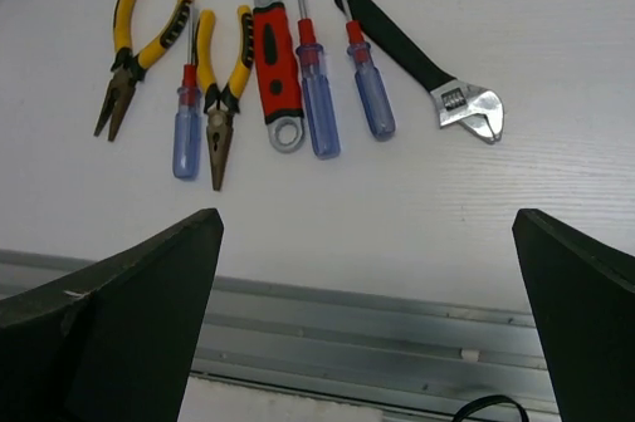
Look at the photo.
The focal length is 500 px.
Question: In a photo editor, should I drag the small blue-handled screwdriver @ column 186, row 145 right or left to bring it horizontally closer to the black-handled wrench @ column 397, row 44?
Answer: right

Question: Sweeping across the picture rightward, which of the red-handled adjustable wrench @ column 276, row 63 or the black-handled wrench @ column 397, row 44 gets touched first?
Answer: the red-handled adjustable wrench

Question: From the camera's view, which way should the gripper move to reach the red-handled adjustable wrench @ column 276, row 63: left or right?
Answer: left

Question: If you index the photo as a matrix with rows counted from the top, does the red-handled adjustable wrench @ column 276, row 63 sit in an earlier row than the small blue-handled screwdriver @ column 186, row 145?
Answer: yes

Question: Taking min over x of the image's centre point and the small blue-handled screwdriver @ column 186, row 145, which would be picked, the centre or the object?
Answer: the object

